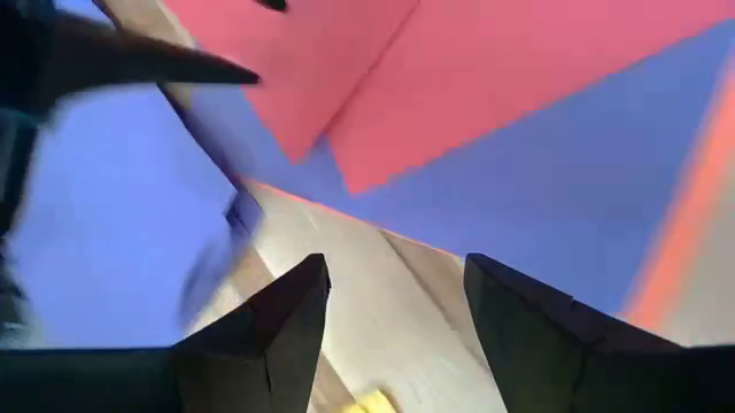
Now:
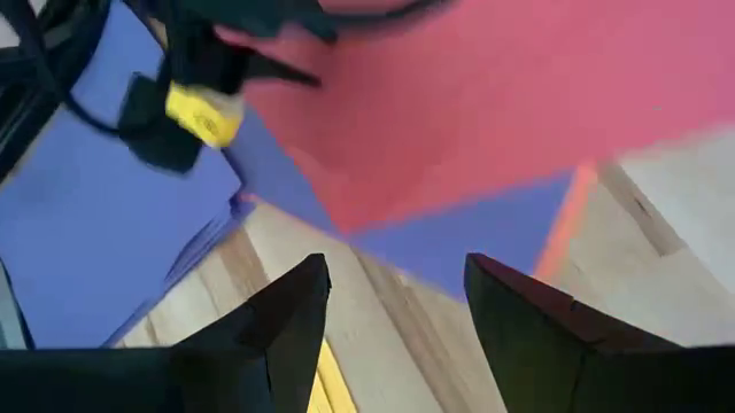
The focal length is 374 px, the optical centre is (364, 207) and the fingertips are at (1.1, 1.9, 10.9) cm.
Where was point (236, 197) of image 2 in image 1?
[234, 207]
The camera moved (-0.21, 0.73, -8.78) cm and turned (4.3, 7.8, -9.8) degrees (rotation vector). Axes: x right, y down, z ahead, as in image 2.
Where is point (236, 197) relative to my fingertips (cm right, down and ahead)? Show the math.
Same point in image 1: (234, 207)
Lens distortion: small
Corrected for the turn = (234, 207) rotated by (-4.3, -7.8, 9.8) degrees = (173, 208)
Disparity in x = 173 - 236 = -63 px
Pixels from centre = 173 - 364 = -191 px
Depth = (focal length * move right - pixels from centre * move ahead) / disparity = (374 * (-0.21) - (-191) * (-8.78)) / (-63) = (-78.54 - 1676.98) / (-63) = -1755.52 / (-63) = 27.9 cm
Right of the camera = (x - centre x) * depth / focal length = (236 - 364) * 27.9 / 374 = -9.5 cm
Down from the camera = (y - centre y) * depth / focal length = (197 - 207) * 27.9 / 374 = -0.7 cm
From the fingertips = (right, down, depth) - fingertips = (-9.5, -0.7, 27.9) - (1.1, 1.9, 10.9) = (-10.6, -2.6, 17.0) cm
Would closing now pinch that exact spot? no
